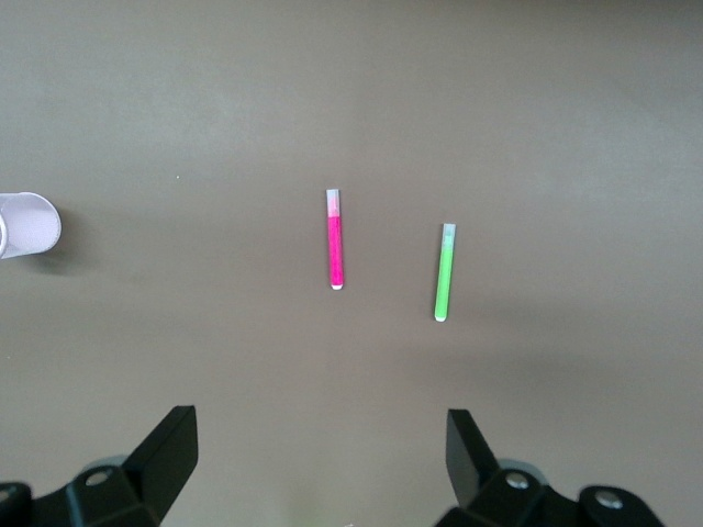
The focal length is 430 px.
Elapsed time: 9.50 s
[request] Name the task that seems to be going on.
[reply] Picking up pens, possibly to put in a cup
[request] Which is nearer to us in this shot, pixel (355, 73) or pixel (551, 495)?
[reply] pixel (551, 495)
[request] What distance is the magenta pen near (334, 238) from the camera at?
[reply] ~55.6 cm
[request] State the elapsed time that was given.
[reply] The elapsed time is 9.50 s.
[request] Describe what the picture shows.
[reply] A pink marker and a green marker lie on a plain grey-brown surface, with a white cup-like container at the left edge and black gripper parts at the bottom.
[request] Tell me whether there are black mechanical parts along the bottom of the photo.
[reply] Yes, black mechanical parts are visible along the bottom.
